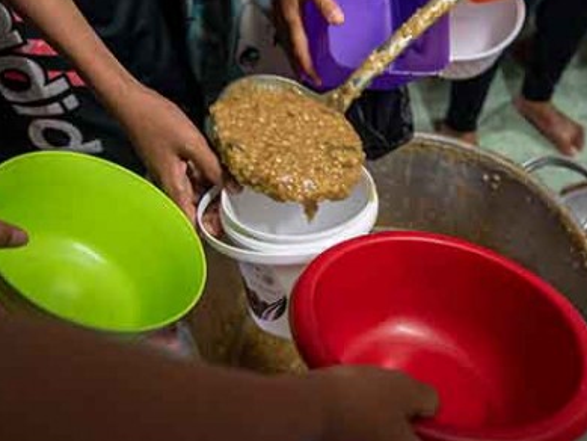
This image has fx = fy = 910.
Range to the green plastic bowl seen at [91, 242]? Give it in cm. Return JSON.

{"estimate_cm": 82.1}

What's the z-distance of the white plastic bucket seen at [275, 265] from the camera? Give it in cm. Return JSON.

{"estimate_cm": 80.6}

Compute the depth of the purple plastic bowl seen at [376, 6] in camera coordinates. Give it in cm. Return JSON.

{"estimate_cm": 100.8}

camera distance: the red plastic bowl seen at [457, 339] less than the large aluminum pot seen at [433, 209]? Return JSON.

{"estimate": true}

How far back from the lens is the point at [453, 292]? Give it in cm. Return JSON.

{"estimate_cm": 84.6}

